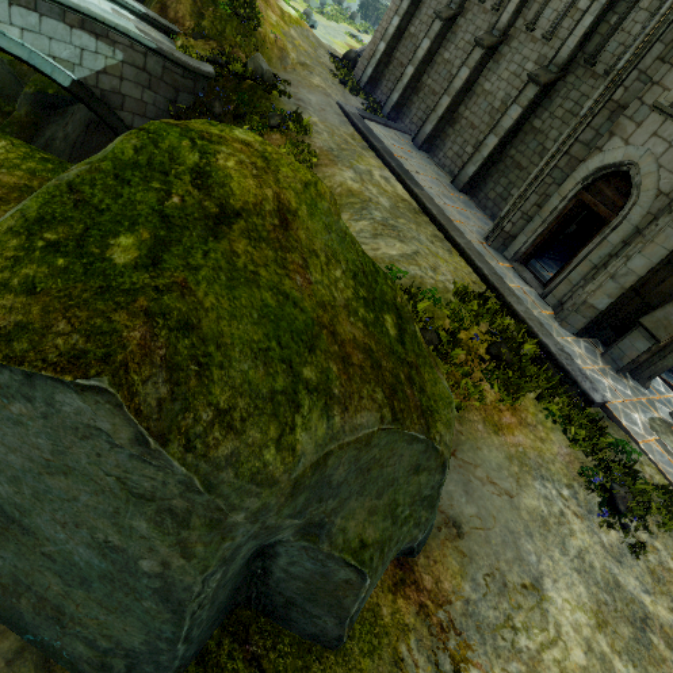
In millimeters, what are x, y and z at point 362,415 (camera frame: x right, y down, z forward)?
(216, 695, 3754)

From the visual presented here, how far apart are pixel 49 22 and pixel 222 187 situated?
1382 centimetres

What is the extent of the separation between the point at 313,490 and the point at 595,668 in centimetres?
549

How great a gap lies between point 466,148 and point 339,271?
17042mm

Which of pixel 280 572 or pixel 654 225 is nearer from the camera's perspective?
pixel 280 572

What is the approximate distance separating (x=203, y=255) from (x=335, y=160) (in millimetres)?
13000

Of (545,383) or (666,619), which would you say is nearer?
(666,619)

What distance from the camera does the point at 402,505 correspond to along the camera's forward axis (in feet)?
14.9

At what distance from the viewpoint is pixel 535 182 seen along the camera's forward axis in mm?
13744

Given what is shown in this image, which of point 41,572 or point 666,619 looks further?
point 666,619

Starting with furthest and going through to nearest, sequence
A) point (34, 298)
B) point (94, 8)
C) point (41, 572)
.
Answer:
point (94, 8)
point (41, 572)
point (34, 298)

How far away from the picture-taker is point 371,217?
12742 millimetres

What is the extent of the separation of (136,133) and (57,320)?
1850 mm

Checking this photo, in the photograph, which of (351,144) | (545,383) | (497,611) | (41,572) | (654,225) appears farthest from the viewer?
(351,144)

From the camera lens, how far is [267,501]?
9.73 ft

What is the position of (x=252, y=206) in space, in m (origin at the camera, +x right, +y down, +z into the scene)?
(-0.69, -1.04, 3.55)

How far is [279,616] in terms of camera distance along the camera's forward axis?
170 inches

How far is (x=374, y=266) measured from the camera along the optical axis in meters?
5.21

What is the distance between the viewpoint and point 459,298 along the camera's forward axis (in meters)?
10.1

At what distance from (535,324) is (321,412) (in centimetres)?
1005

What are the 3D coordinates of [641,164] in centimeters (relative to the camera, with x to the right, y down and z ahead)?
(783, -439, 1186)

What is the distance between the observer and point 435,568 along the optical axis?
5.75 m

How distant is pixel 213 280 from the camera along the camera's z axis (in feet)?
9.79
